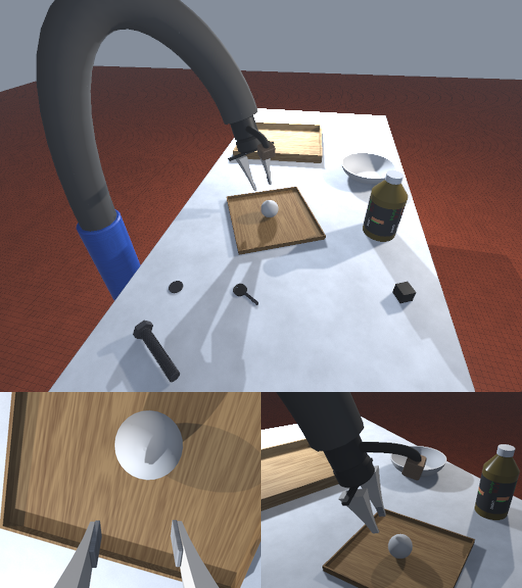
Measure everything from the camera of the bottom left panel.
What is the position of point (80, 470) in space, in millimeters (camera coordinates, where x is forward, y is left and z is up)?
(172, 36, 14)

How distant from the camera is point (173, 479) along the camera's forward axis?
162 millimetres

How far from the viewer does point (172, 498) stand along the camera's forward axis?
166 mm

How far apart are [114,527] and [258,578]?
0.12 meters

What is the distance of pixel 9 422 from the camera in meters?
0.16

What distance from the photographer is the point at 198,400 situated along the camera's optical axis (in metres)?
0.15

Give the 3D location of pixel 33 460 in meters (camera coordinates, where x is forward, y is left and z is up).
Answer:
(0.176, 0.070, 0.021)

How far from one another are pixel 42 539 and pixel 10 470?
55mm

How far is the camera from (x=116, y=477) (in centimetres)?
16.9

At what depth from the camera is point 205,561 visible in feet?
0.57

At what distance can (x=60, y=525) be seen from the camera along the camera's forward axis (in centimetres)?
18.6

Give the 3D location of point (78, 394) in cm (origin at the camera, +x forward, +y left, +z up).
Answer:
(15.8, 3.4, 6.3)

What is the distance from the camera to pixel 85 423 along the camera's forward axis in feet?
0.53

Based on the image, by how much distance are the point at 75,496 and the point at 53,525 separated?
0.03 metres

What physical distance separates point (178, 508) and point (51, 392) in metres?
0.12

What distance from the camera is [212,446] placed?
0.15 meters
